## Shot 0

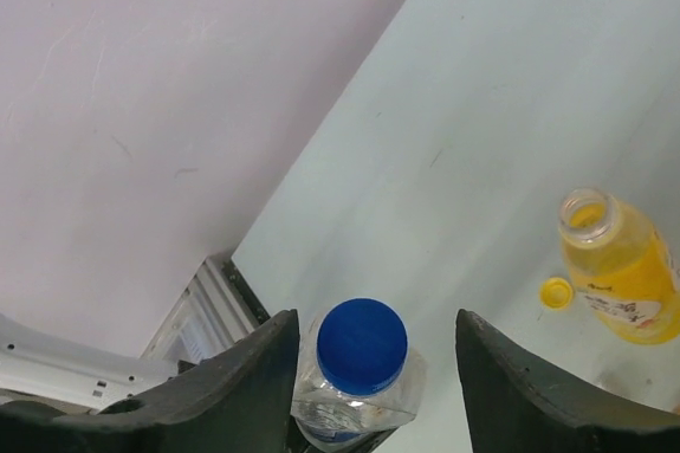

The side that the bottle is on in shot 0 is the right.
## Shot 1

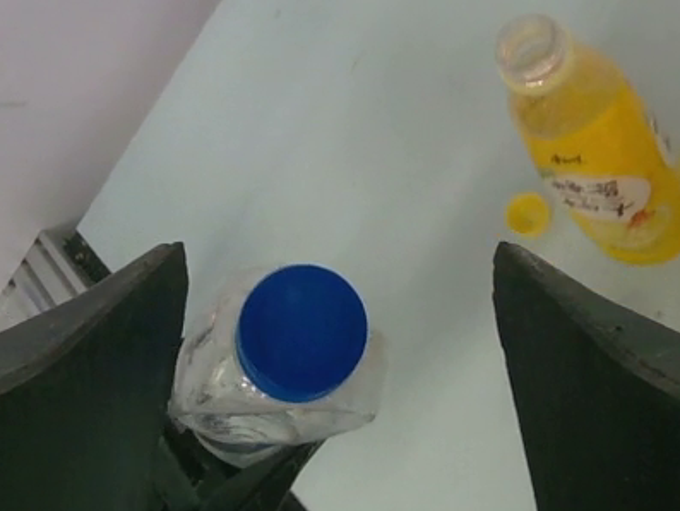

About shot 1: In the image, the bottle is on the right.
